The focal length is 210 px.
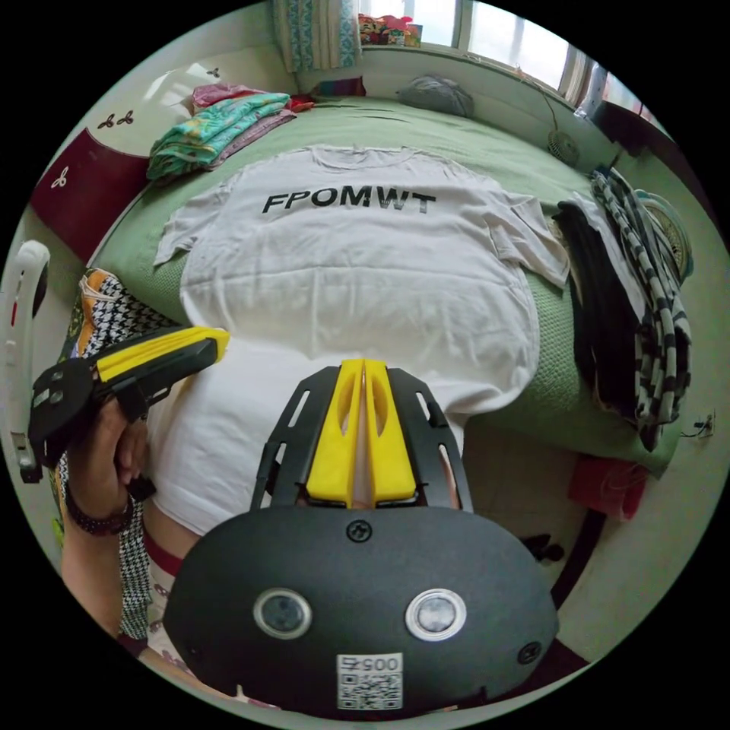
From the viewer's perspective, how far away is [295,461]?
0.219 ft

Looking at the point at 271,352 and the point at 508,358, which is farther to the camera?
the point at 271,352

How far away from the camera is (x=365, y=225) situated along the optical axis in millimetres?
232

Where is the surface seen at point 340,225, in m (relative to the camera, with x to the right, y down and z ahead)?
(-0.029, -0.180, 0.233)

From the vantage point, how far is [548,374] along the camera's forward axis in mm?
184

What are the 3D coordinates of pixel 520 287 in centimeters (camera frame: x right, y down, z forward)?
(18.5, -9.5, 19.9)

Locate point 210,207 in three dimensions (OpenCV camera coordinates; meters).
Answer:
(-0.295, -0.309, 0.271)

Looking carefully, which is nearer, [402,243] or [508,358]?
[508,358]

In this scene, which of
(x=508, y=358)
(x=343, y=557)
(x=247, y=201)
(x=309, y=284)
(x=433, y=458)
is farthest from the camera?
(x=247, y=201)

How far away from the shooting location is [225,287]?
23.5 cm

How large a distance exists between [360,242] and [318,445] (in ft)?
0.75

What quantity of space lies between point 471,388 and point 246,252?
1.049ft

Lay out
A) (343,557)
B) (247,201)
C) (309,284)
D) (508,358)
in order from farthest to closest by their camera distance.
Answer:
(247,201) → (309,284) → (508,358) → (343,557)

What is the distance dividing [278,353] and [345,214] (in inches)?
7.87

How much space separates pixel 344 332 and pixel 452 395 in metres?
0.12

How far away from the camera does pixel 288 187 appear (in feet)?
0.84

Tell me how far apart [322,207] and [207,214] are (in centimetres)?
24.1

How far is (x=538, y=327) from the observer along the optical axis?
18.6 cm

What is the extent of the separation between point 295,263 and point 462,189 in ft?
0.88

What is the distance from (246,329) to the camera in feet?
0.78

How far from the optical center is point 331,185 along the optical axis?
0.25 m

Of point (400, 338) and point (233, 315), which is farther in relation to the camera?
point (233, 315)

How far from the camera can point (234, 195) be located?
0.26m
